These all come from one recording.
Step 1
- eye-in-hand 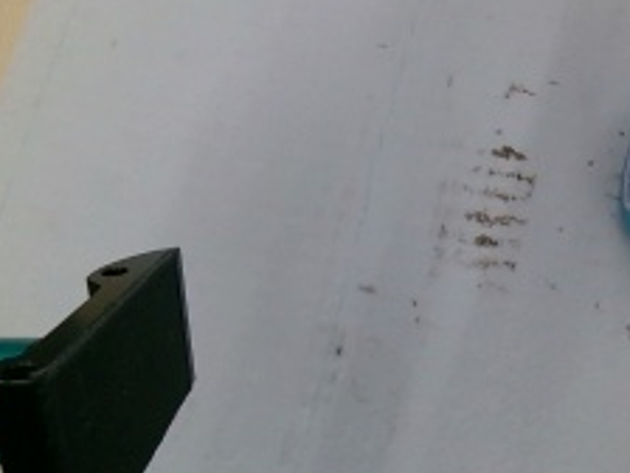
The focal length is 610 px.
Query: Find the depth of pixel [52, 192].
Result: about 323 millimetres
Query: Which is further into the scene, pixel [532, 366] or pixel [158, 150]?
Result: pixel [158, 150]
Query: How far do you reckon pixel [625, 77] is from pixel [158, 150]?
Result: about 235 millimetres
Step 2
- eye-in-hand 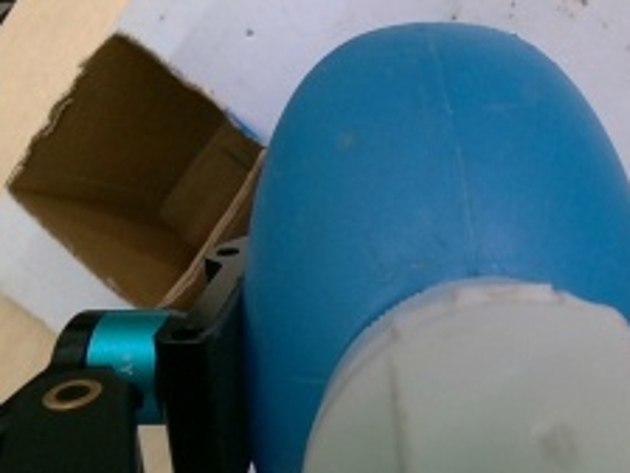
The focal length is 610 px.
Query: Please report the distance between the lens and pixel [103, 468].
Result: about 62 millimetres
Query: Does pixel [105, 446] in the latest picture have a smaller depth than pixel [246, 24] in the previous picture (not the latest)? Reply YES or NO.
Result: YES
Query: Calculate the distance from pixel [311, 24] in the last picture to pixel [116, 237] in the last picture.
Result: about 212 millimetres
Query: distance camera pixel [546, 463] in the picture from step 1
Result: about 258 millimetres
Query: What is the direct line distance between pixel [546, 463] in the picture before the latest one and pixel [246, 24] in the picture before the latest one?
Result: about 261 millimetres
